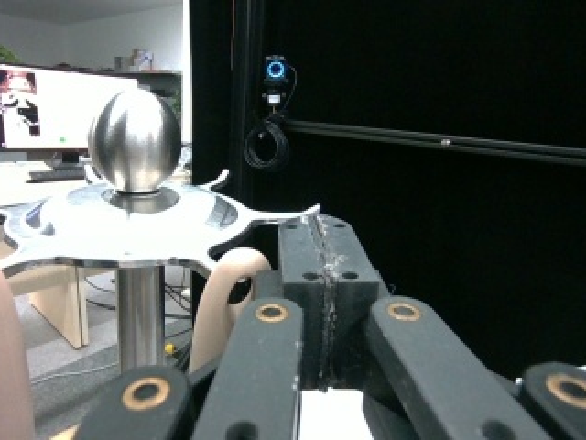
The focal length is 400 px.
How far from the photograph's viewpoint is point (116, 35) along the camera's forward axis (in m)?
4.719

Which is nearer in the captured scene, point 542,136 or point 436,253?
point 542,136

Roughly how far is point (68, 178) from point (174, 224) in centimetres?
156.5

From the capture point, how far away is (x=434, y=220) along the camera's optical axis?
3.757 feet

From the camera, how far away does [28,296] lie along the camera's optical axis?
194.2 cm

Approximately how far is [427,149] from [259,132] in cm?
54.7

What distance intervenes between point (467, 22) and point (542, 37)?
0.573ft

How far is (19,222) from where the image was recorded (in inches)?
5.03

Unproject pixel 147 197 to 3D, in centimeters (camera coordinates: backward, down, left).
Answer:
(-15.0, -0.9, 5.6)

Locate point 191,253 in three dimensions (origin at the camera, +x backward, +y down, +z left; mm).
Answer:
(-98, 8, 25)

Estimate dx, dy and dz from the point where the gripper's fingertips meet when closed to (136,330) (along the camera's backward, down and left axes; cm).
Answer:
(-4.0, 3.6, 6.7)

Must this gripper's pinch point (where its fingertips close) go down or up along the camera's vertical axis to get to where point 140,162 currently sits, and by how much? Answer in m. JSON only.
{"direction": "up", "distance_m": 0.028}

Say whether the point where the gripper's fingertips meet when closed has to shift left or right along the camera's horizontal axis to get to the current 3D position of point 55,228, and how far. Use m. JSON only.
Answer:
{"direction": "left", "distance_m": 0.082}

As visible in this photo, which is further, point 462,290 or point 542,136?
point 462,290

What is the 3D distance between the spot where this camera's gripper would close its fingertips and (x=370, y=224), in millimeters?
1171

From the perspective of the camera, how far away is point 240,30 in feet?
4.165

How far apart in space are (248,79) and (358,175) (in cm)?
47.9

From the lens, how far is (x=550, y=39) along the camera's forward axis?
922 mm

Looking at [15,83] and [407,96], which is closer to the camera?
[407,96]

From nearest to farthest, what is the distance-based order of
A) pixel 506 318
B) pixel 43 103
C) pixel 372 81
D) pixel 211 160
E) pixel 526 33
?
pixel 526 33, pixel 506 318, pixel 372 81, pixel 211 160, pixel 43 103

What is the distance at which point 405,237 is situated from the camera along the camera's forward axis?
1.203 meters

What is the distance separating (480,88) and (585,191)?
34.3cm

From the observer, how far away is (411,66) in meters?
1.109

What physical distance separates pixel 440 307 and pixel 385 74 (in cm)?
69.5

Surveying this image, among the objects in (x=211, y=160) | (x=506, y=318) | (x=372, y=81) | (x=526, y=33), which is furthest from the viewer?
(x=211, y=160)

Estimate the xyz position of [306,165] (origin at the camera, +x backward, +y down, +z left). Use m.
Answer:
(-1.357, -0.184, -0.046)

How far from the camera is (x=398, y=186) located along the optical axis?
1.188 metres
